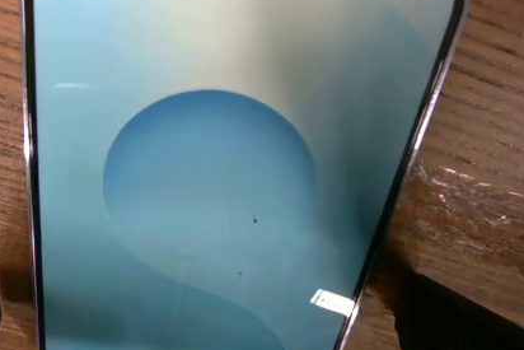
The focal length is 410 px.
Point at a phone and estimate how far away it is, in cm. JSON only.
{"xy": [239, 45], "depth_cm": 7.3}
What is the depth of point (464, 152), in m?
0.083
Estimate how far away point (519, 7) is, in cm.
7.2
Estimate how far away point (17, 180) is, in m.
0.089
